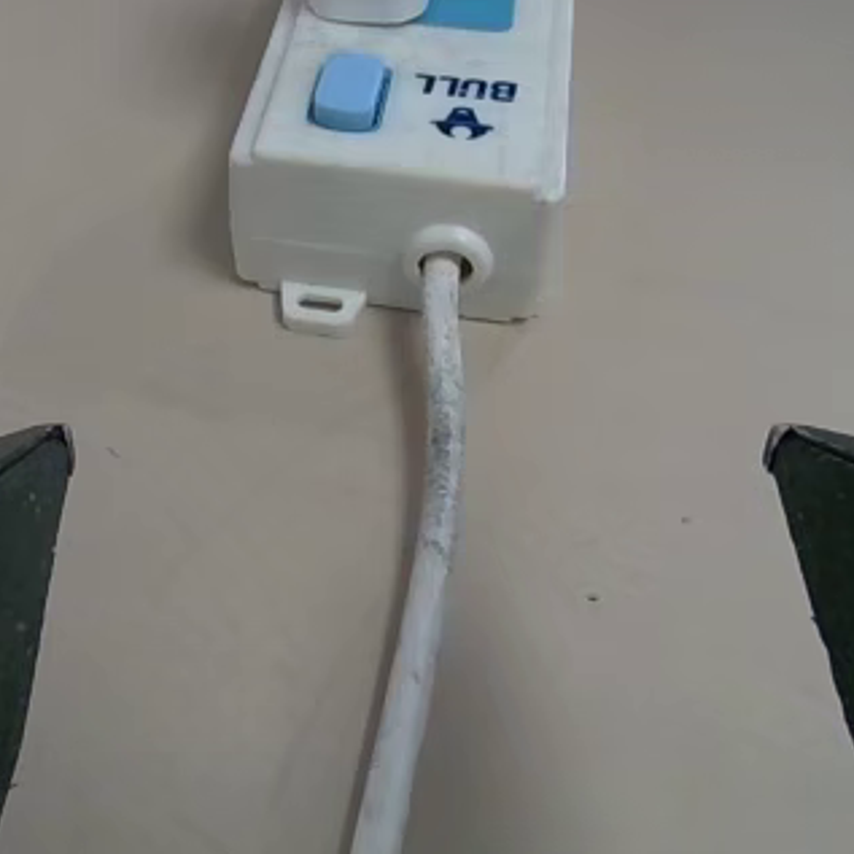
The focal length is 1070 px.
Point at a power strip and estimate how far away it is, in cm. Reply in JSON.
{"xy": [389, 146], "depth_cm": 17.9}
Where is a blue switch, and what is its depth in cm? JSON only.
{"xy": [348, 101], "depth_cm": 18.1}
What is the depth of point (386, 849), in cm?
13.7
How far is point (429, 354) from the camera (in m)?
0.180
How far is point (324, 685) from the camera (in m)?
0.155
